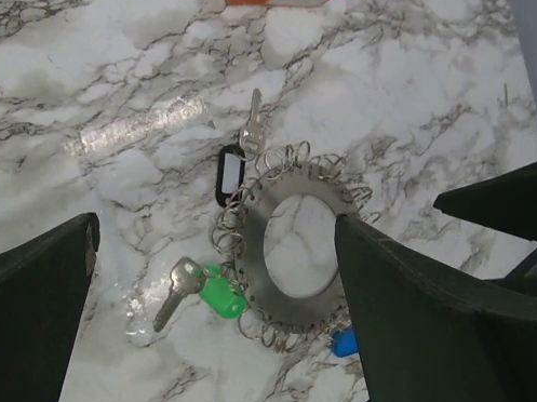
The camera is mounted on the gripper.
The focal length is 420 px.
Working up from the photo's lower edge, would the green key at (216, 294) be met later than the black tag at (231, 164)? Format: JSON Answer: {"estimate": "no"}
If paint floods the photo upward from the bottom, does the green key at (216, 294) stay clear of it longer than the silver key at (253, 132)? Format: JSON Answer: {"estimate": "no"}
